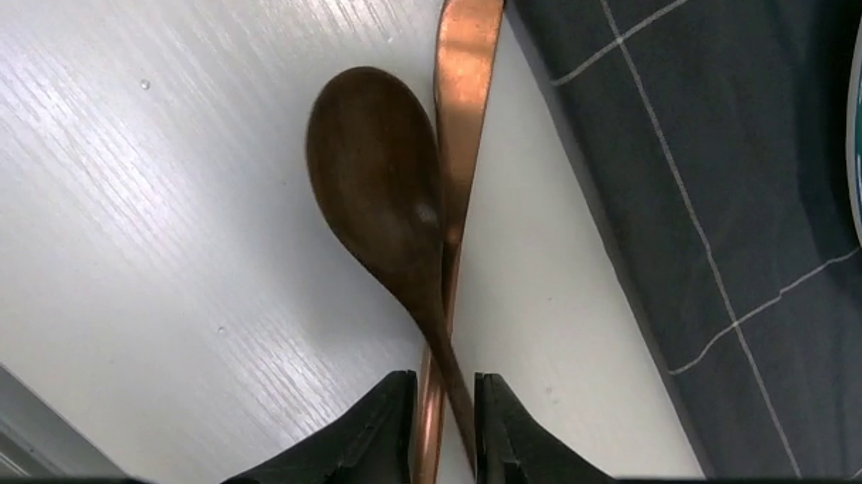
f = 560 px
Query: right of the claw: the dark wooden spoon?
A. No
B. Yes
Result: A
